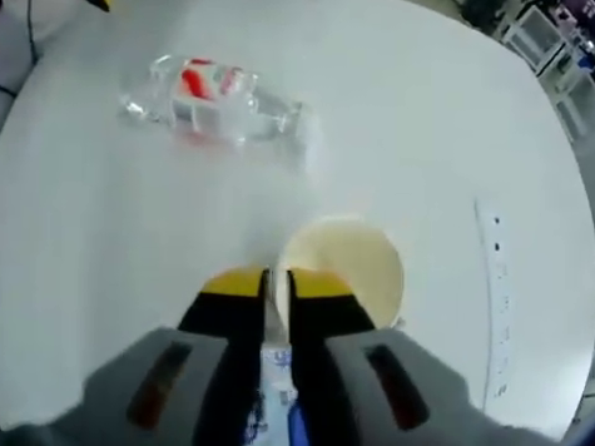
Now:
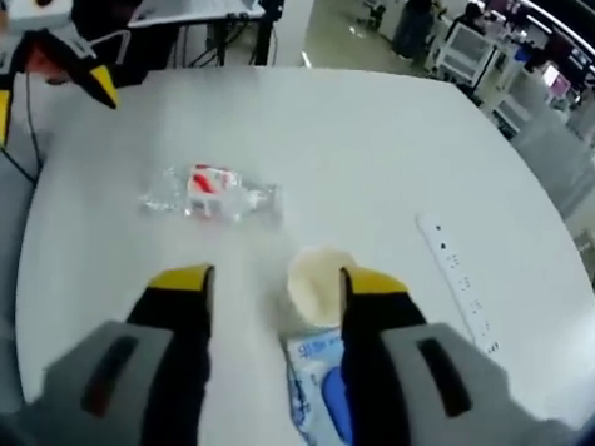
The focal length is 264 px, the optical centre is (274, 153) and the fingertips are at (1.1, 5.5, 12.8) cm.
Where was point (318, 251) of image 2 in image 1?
[342, 223]
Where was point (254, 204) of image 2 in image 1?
[268, 126]
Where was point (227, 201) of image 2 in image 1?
[228, 113]
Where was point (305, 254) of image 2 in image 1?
[319, 221]
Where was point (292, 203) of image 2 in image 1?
[325, 137]
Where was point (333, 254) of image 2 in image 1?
[361, 231]
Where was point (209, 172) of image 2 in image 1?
[209, 69]
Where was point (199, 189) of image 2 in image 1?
[190, 92]
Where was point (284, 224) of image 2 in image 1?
[307, 164]
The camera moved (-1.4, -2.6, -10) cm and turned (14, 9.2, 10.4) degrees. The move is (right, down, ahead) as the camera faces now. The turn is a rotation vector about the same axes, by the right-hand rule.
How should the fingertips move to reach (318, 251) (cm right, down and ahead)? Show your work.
In image 1: (342, 223)
Lens distortion: too large to triangulate
Depth by eye ≈ 22.6 cm
Right of the camera ≈ 4.1 cm
Down from the camera ≈ 8.9 cm
Offset = (right, down, depth) - fingertips = (4.1, 8.9, 22.6) - (1.1, 5.5, 12.8) = (3.0, 3.4, 9.8) cm
Between the fingers? no
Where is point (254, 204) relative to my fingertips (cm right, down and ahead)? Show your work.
In image 1: (268, 126)
Lens distortion: small
Without the rotation = (268, 126) rotated by (-14, -9.2, -10.4) degrees = (226, 196)
Parallax in x = 226 - 254 = -28 px
Pixels from centre = 226 - 274 = -48 px
Depth = (focal length · move right - pixels from centre · move ahead) / parallax = (264 · (-1.4) - (-48) · (-10)) / (-28) = (-369.6 - 480) / (-28) = -849.6 / (-28) = 30.3 cm
Right of the camera = (x - centre x) · depth / focal length = (254 - 274) · 30.3 / 264 = -2.3 cm
Down from the camera = (y - centre y) · depth / focal length = (204 - 153) · 30.3 / 264 = 5.9 cm
Offset = (right, down, depth) - fingertips = (-2.3, 5.9, 30.3) - (1.1, 5.5, 12.8) = (-3.4, 0.4, 17.5) cm
Between the fingers? no
